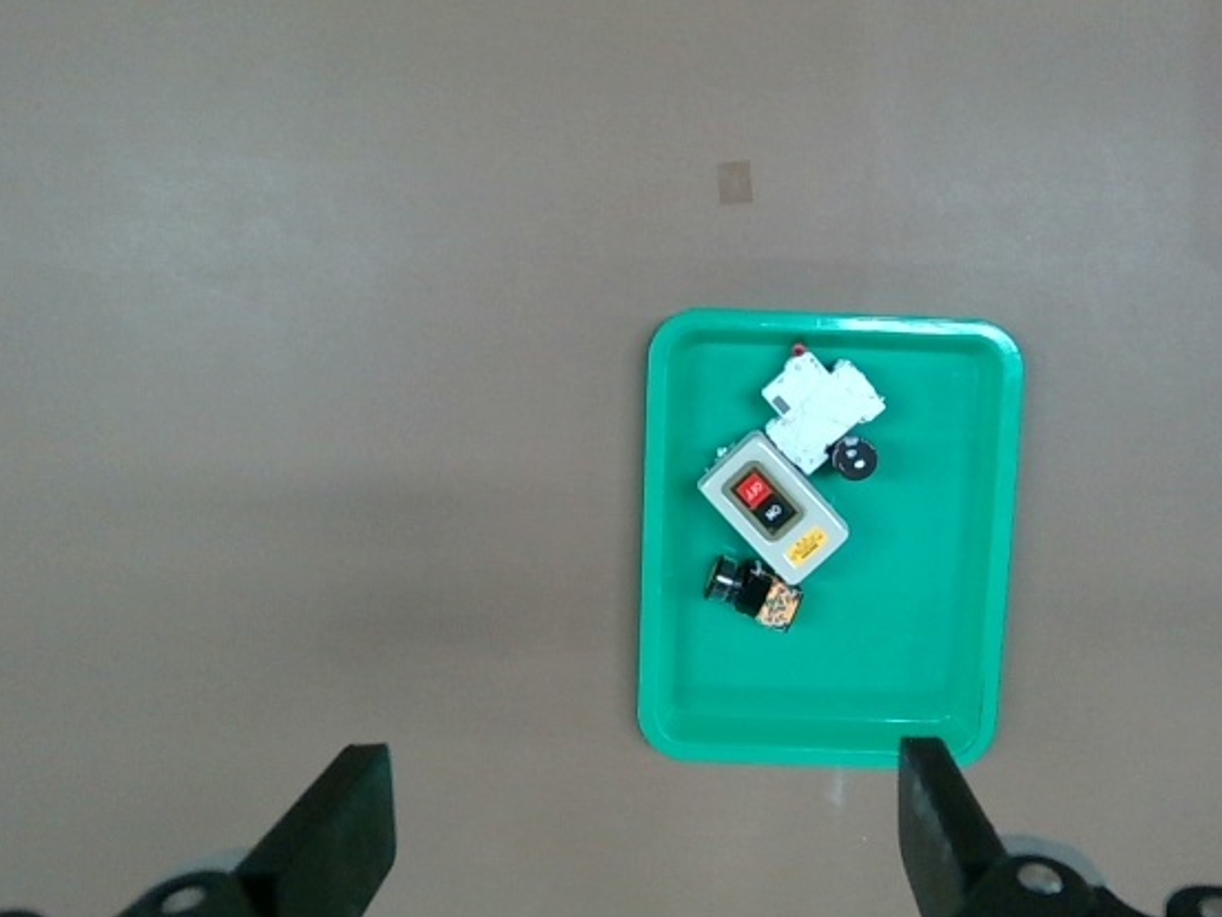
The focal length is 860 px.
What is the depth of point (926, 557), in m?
0.639
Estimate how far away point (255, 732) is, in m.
0.663
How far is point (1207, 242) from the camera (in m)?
0.614
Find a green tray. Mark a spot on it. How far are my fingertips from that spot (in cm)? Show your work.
Where the fingertips would meet: at (650, 757), depth ≈ 16.4 cm
Green tray: at (891, 654), depth ≈ 64.7 cm
Forward = object depth - fingertip depth = 64.7 - 16.4 = 48.3 cm
Right of the fingertips ≈ 15.1 cm
Down from the fingertips ≈ 10.5 cm
Total distance = √(forward² + right² + down²) = √(48.3² + 15.1² + 10.5²) = 51.7 cm
